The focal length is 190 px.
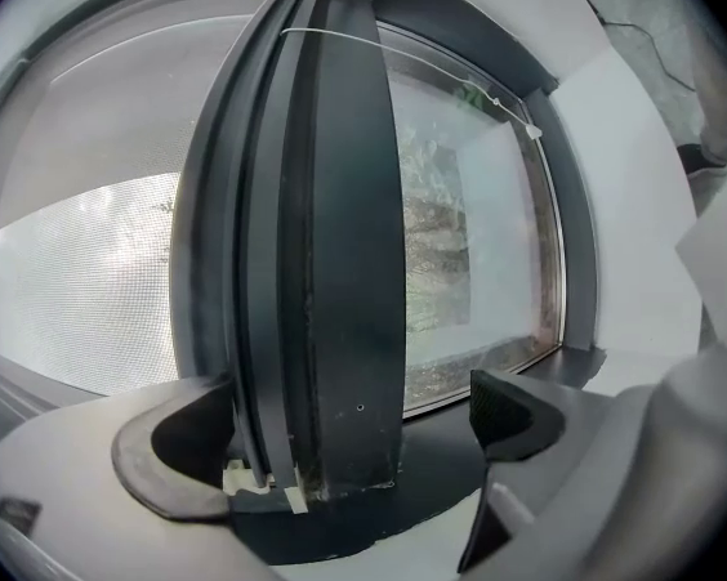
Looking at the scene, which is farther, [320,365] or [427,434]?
[427,434]

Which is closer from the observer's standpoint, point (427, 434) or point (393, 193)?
point (393, 193)

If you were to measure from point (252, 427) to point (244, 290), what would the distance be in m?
0.08

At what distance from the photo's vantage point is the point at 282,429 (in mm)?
95

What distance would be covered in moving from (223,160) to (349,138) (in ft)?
0.27

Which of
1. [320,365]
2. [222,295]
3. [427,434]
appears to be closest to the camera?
[222,295]

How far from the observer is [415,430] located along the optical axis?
0.661 feet

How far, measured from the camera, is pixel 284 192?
0.321 ft

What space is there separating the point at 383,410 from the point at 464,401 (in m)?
0.20

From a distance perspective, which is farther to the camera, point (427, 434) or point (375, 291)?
point (427, 434)

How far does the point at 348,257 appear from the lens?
0.377ft

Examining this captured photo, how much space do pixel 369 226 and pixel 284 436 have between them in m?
0.14

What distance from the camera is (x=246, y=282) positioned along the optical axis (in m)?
0.09

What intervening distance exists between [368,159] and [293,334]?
123mm

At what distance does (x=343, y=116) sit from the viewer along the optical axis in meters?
0.11

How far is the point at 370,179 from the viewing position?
119mm

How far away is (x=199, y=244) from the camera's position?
84mm

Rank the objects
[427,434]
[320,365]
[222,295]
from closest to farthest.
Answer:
[222,295], [320,365], [427,434]

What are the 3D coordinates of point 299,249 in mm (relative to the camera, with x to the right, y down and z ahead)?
(-35, -23, 104)

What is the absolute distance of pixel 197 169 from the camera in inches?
3.15

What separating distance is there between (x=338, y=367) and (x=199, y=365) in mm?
89

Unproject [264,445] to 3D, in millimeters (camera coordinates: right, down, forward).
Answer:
(-58, 93, 92)

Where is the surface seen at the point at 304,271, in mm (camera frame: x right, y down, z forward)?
(-33, -11, 106)
